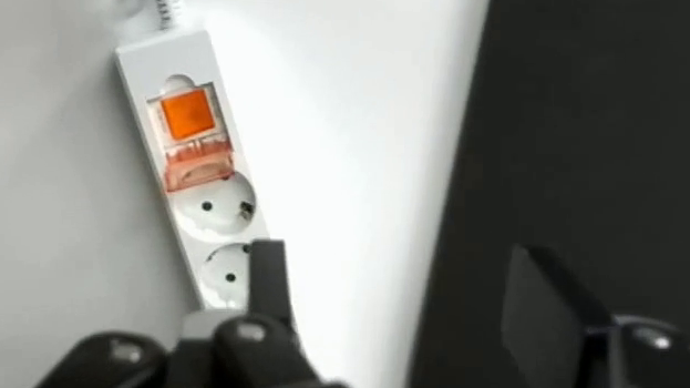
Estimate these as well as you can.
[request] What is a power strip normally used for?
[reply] It lets several electrical devices be plugged in from one wall outlet.
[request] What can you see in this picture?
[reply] A white power strip with an orange switch lies on a white surface beside a large black area, with dark gripper parts along the bottom edge.
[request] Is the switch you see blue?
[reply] No, it's orange.
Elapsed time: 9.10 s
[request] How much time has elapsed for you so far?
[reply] 9.10 s
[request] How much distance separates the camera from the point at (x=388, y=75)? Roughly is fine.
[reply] The z-distance from the camera to the point at (x=388, y=75) is 42 centimetres.
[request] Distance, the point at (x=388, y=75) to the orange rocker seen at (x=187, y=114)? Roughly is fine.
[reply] Measured in 3D, the distance from the point at (x=388, y=75) to the orange rocker seen at (x=187, y=114) is 11 centimetres.
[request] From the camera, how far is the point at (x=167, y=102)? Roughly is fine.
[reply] The camera depth at the point at (x=167, y=102) is 38 centimetres.
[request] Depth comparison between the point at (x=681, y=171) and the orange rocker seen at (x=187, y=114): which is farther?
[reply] Of the point at (x=681, y=171) and the orange rocker seen at (x=187, y=114), the one farther from the camera is the point at (x=681, y=171).
